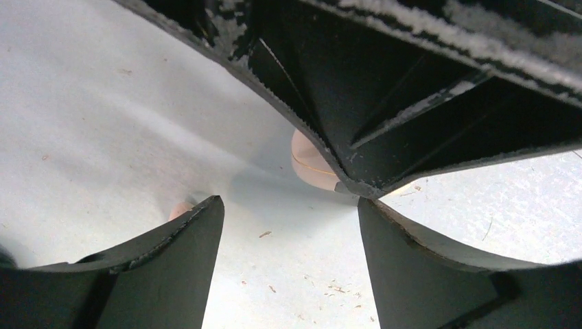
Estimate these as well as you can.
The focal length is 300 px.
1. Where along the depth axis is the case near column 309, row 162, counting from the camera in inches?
5.7 in.
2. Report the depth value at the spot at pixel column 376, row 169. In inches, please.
3.7 in.
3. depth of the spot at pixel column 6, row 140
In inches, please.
6.3 in.
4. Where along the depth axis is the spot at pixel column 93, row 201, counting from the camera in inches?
6.6 in.
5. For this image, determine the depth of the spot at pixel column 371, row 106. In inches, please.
2.8 in.
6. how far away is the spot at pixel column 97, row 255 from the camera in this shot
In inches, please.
3.1 in.
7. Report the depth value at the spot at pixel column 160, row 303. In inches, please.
3.3 in.
